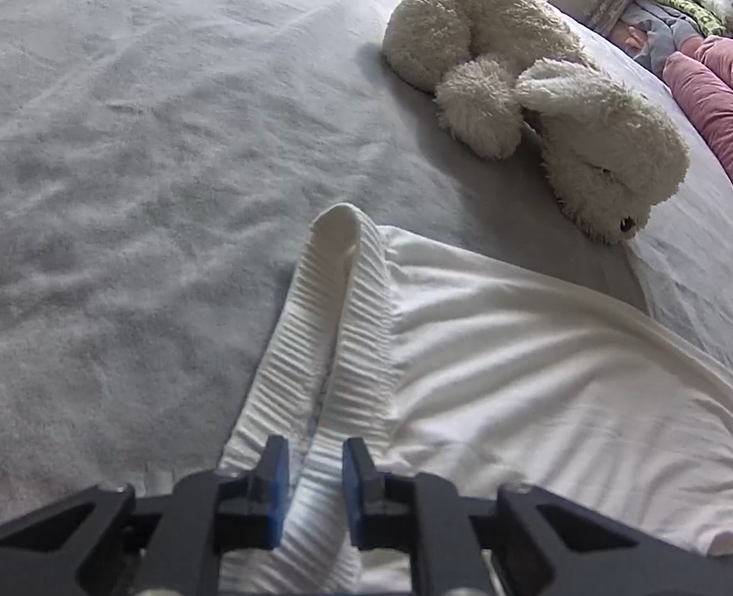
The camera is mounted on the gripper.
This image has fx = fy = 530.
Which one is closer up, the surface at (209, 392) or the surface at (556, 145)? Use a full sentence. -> Of the surface at (556, 145) and the surface at (209, 392), the one nearer the lens is the surface at (209, 392).
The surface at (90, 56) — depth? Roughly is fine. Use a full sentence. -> The z-distance from the camera to the surface at (90, 56) is 26 cm.
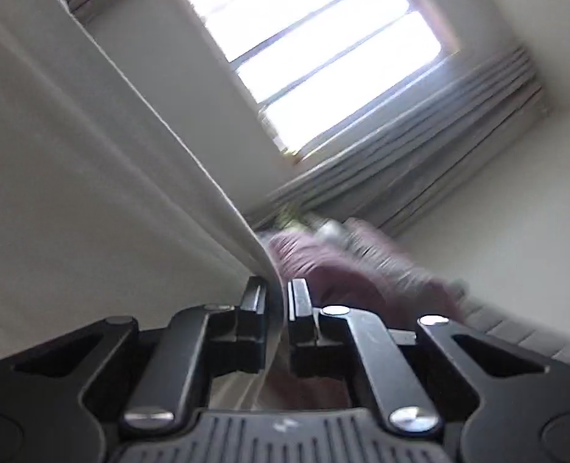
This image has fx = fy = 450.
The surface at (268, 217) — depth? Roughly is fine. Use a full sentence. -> The z-distance from the camera to the surface at (268, 217) is 235 cm.
